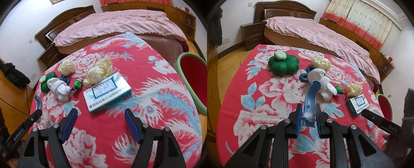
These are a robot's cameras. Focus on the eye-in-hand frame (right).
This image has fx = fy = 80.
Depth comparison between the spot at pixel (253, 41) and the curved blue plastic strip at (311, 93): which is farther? The spot at pixel (253, 41)
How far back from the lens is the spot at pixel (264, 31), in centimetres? 103.1 centimetres
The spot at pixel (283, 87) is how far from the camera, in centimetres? 18.7 centimetres
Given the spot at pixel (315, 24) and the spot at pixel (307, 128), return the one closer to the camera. The spot at pixel (307, 128)
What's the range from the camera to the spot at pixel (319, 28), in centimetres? 140.9 centimetres
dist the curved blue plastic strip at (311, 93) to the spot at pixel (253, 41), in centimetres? 158.2 centimetres
